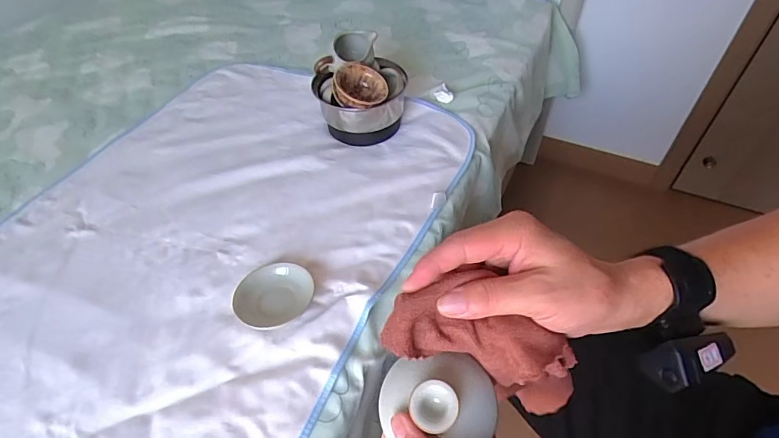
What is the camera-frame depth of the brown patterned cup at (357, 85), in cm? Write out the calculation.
Edge pixels: (332, 86), (388, 86)
Physical size across the line of sight ≈ 9.2 cm
Size in pixels = 388 − 332 = 56 px
Focal length ≈ 450 px
Distance from the camera = focal length × physical size / size in pixels = 450 × 9.2 / 56 = 73.9 cm
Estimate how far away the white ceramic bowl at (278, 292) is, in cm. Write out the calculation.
Edge pixels: (232, 296), (313, 296)
Physical size across the line of sight ≈ 10.0 cm
Size in pixels = 313 − 232 = 81 px
Distance from the camera = focal length × physical size / size in pixels = 450 × 10.0 / 81 = 55.6 cm
